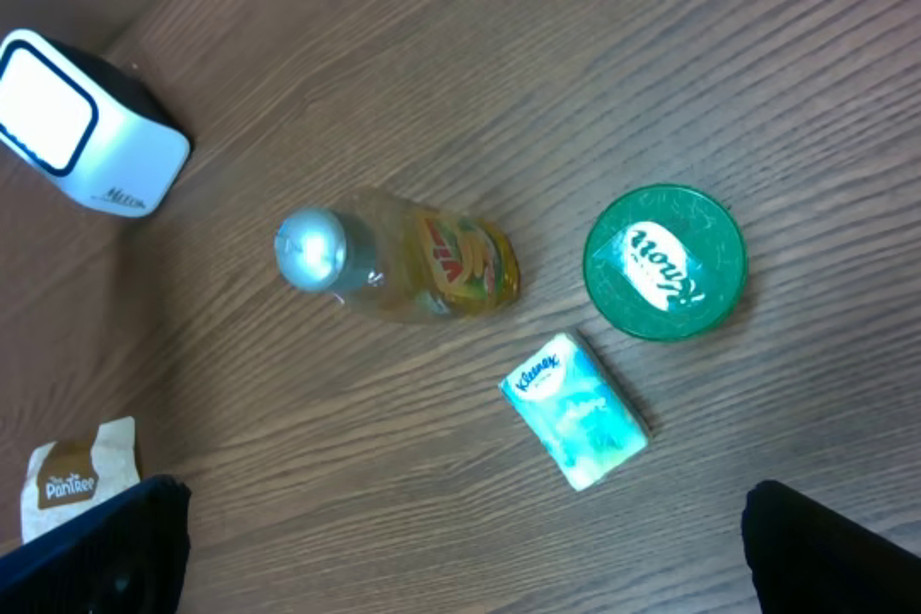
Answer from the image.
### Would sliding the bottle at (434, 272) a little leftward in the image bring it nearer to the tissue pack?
No.

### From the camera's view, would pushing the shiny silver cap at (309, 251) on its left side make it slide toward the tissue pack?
Yes.

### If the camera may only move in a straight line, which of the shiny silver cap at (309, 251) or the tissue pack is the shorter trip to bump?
The shiny silver cap.

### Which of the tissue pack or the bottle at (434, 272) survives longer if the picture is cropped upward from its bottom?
The bottle.

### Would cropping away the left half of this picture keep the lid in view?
Yes.

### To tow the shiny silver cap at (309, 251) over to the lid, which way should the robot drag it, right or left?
Right.

